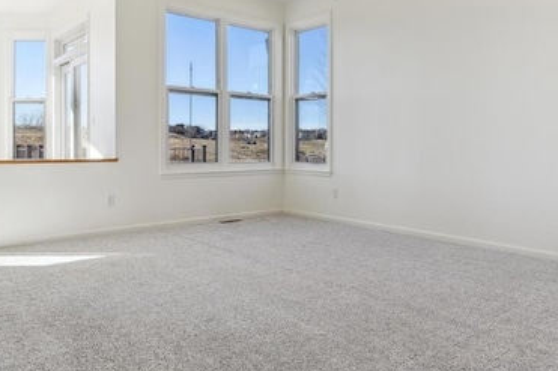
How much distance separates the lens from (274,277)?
10.8ft

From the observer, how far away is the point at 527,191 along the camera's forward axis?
3.65m

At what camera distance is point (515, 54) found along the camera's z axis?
3.63 metres

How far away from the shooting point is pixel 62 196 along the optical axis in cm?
469

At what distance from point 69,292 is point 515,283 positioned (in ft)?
9.16

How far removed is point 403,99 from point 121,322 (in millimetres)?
3255

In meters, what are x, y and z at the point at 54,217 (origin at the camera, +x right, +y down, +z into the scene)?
(-2.04, 0.27, 4.66)

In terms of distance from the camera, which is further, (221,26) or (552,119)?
(221,26)

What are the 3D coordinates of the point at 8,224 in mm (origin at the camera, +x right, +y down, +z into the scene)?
(-2324, 319, 4432)

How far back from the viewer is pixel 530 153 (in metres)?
3.60

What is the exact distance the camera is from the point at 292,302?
2761 millimetres

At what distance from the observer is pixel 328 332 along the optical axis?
7.60ft

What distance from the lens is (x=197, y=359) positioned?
2098 mm

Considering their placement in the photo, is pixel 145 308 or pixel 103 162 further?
pixel 103 162

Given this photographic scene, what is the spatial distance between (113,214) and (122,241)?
504 millimetres

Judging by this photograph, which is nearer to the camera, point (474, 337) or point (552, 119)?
point (474, 337)

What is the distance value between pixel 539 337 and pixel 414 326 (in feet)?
1.89

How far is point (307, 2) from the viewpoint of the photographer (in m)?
5.60

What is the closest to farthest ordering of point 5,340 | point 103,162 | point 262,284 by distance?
point 5,340, point 262,284, point 103,162

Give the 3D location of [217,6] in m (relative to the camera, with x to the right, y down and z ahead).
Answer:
(-0.71, -2.09, 5.45)

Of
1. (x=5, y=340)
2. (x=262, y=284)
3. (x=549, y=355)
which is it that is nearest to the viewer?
(x=549, y=355)

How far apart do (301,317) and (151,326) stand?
745 mm

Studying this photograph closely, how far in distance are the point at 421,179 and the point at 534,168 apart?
110cm
